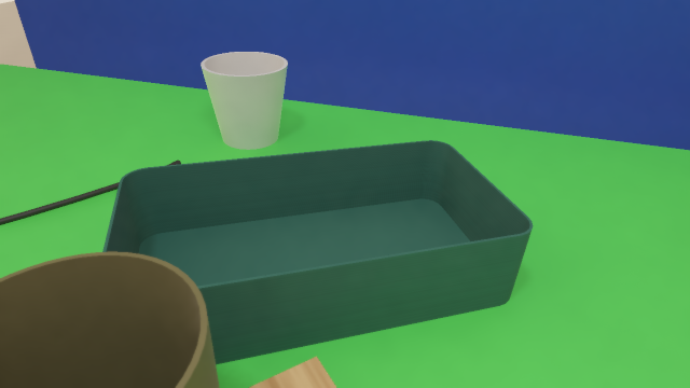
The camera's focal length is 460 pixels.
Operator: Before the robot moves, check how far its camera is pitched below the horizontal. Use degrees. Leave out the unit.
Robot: 32
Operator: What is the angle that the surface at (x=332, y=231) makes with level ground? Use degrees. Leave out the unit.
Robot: 0
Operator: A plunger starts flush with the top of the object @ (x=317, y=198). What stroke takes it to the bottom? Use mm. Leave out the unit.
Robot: 53
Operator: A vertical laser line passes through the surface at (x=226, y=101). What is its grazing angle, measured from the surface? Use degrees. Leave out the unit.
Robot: 9
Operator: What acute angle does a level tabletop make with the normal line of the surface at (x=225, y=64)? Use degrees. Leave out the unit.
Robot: 9
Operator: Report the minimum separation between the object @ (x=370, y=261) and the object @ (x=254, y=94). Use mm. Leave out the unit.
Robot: 111
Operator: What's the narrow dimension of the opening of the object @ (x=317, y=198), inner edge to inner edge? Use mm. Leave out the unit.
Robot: 120
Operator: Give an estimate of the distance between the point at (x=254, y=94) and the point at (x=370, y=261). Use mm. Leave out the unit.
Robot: 237
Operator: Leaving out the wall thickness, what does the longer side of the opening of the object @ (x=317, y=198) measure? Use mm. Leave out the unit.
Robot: 228
